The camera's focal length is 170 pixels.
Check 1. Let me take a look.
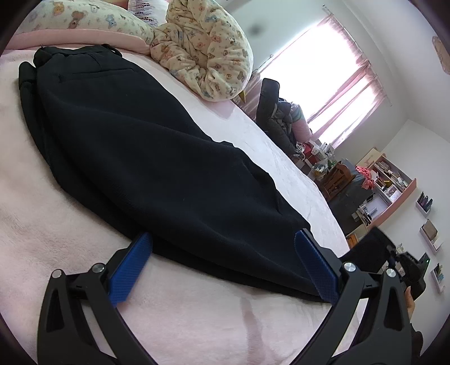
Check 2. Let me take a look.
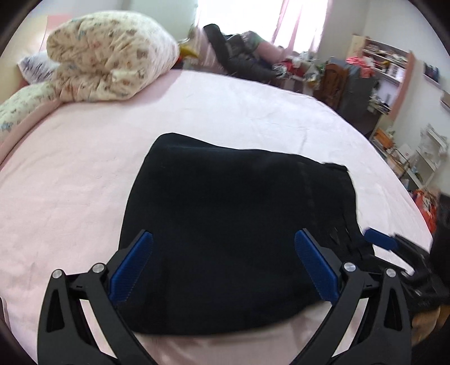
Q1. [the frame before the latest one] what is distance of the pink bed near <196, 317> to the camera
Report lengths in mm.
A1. Around 92mm.

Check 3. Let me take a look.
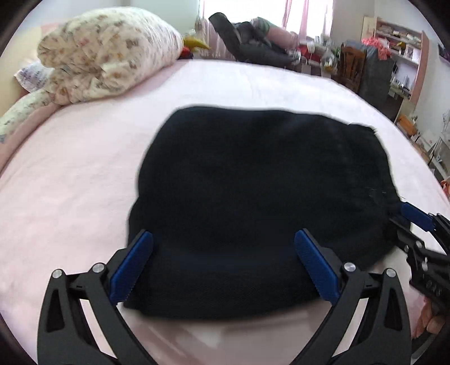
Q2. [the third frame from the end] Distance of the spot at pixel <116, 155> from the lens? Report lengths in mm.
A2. Around 112mm.

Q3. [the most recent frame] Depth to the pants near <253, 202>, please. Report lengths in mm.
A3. Around 133mm.

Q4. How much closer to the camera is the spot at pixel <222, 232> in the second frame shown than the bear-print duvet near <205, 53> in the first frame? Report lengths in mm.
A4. 327mm.

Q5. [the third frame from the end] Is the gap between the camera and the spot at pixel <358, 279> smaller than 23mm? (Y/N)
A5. N.

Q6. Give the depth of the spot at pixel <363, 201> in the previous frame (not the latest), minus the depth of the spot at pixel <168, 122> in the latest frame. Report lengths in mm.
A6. 144mm.

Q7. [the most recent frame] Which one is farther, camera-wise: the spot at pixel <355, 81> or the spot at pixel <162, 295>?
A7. The spot at pixel <355, 81>.

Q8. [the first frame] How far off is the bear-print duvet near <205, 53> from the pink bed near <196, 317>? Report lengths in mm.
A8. Around 704mm.

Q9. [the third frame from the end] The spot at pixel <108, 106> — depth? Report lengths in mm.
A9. Around 131mm.

